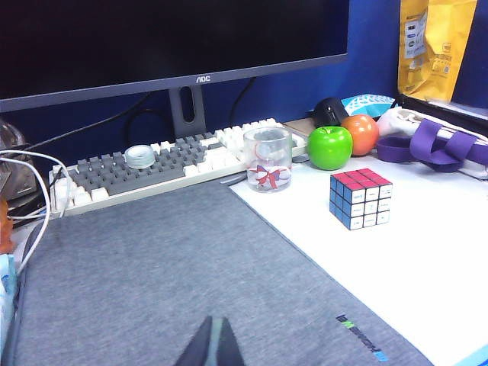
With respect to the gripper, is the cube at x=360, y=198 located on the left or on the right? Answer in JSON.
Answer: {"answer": "right"}
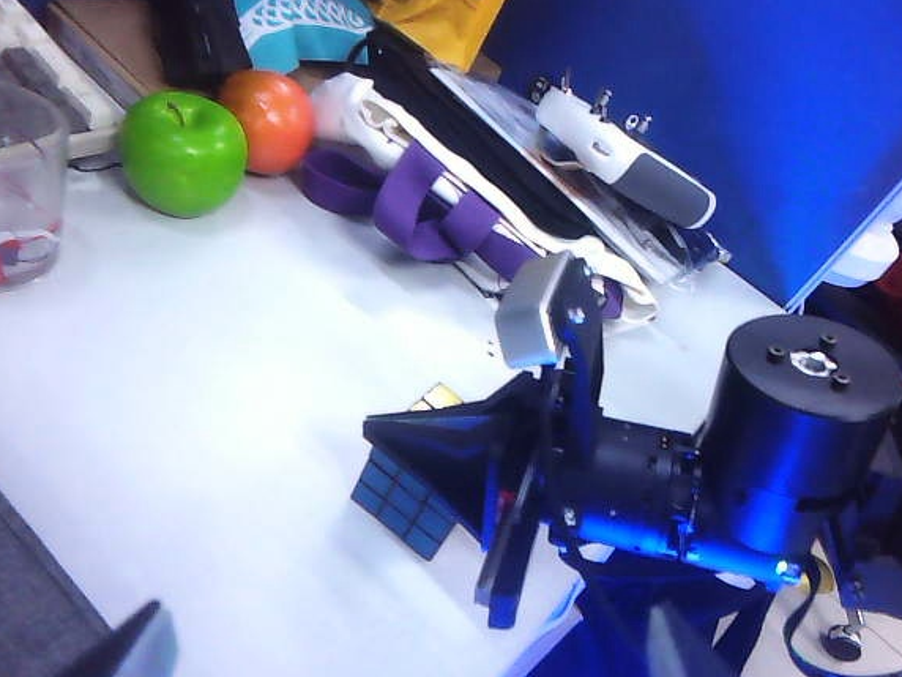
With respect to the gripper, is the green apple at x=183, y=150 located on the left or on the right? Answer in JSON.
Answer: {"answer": "left"}
